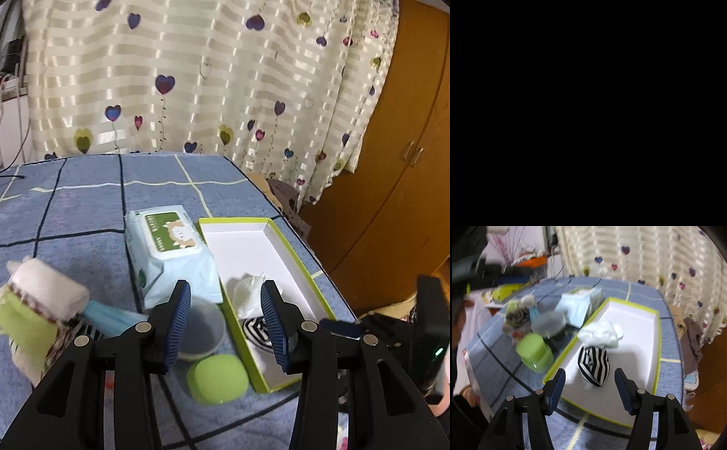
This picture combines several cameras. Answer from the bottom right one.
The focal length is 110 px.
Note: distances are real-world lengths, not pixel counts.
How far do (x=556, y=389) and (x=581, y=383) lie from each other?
0.311ft

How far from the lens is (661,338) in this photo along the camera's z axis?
221 millimetres

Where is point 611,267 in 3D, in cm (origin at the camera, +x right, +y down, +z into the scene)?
(13.3, -43.8, 54.6)

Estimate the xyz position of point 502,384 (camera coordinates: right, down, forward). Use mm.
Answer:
(-190, 98, 155)

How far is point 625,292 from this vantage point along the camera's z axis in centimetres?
41.8

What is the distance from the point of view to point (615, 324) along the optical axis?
26.1 cm

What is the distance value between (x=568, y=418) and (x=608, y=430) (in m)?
0.064

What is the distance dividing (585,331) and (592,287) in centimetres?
36.6

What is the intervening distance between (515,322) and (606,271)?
568mm

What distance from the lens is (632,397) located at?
0.215 ft

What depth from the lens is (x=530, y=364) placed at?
151mm

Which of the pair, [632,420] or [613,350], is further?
[613,350]

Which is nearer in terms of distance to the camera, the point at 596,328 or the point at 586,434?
the point at 586,434

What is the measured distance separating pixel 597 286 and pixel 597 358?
1.364ft

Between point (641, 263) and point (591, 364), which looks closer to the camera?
point (591, 364)

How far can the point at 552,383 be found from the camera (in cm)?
8.1

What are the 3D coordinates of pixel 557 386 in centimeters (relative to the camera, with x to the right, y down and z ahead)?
(-2.7, 4.0, 8.0)

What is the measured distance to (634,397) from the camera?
0.065 m

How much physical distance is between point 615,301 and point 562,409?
0.969 ft

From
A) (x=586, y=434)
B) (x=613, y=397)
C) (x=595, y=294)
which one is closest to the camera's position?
(x=586, y=434)

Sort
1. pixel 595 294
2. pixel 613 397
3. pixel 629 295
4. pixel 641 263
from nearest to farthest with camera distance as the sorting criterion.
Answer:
pixel 613 397 < pixel 595 294 < pixel 629 295 < pixel 641 263

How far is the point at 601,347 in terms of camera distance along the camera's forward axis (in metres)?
0.173

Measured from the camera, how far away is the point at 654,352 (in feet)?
0.628
